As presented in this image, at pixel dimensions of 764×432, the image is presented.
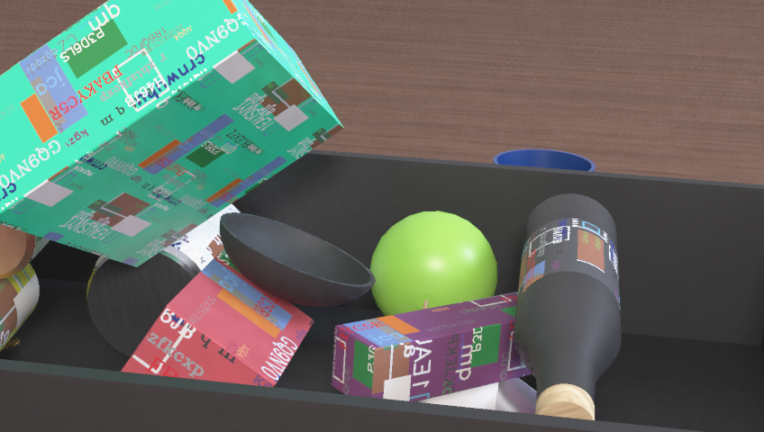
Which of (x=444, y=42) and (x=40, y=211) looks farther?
(x=444, y=42)

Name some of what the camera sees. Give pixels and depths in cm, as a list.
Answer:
- bowl (294,255): 83.8 cm
- bottle (568,302): 72.6 cm

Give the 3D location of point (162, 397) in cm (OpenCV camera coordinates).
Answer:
(-9.8, 8.1, 59.4)

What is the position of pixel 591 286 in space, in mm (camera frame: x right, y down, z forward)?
(117, 40, 742)

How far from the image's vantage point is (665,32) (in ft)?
7.051

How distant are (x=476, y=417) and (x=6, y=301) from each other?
385mm

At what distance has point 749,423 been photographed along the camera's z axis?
2.742 feet

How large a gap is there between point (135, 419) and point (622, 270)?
454mm

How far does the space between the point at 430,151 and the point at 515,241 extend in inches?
18.69

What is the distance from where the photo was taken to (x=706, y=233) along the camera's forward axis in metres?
0.933

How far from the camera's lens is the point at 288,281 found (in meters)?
0.753

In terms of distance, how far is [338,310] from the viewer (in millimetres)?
985

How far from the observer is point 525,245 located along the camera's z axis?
83.0 centimetres

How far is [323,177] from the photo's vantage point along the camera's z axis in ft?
3.163

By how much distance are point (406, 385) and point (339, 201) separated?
22.7 cm

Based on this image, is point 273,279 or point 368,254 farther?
point 368,254

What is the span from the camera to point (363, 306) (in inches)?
39.00

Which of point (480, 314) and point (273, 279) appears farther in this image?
point (480, 314)
